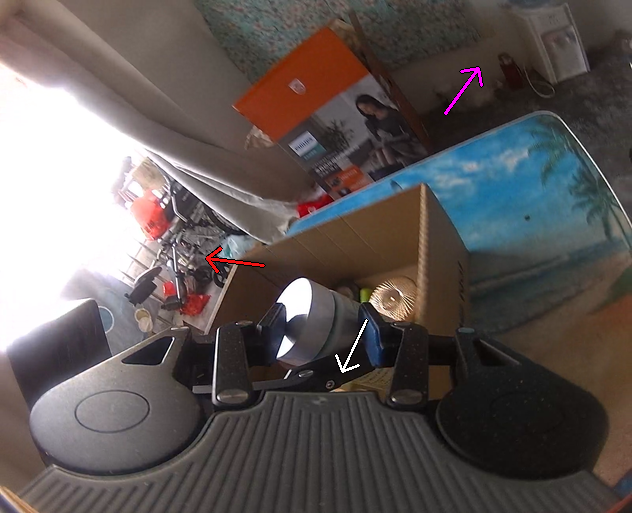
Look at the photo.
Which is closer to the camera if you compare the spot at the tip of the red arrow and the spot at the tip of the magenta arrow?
spot at the tip of the magenta arrow
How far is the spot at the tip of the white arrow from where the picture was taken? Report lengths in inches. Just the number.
6
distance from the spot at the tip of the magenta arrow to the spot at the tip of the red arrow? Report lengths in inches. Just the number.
83
